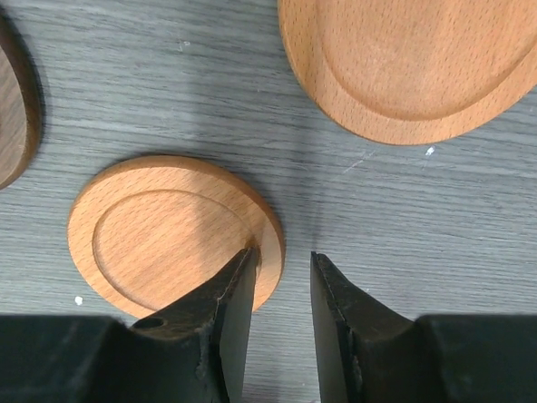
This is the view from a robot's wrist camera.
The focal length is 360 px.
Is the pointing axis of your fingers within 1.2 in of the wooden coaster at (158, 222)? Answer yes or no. no
